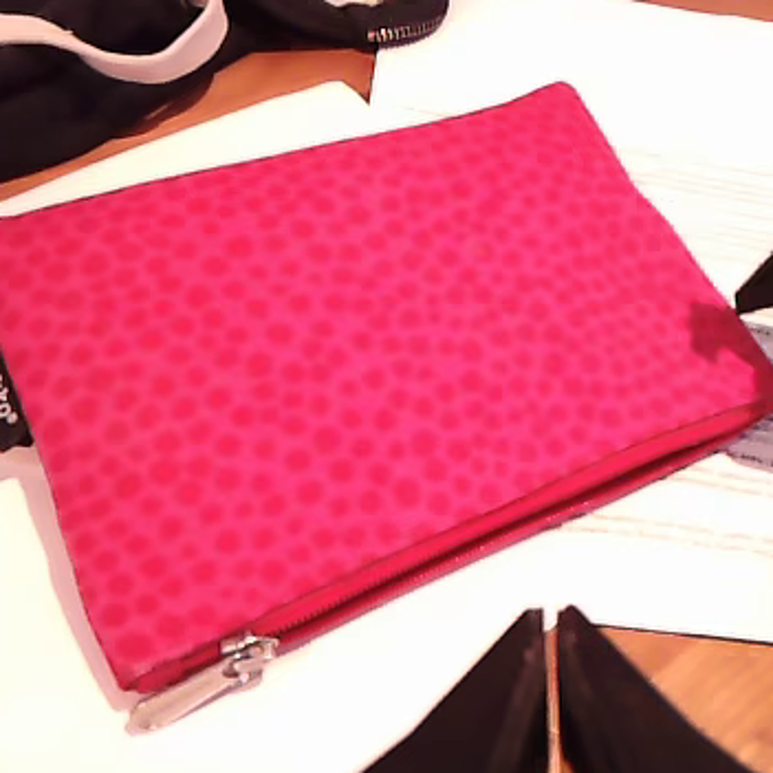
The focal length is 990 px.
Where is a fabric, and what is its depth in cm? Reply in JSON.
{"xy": [318, 375], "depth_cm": 25.5}
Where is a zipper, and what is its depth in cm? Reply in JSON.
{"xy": [245, 652], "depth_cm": 23.0}
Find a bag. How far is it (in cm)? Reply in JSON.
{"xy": [122, 1], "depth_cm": 33.0}
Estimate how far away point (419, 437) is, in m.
0.256
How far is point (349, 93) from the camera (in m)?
0.370
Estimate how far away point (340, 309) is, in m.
0.264
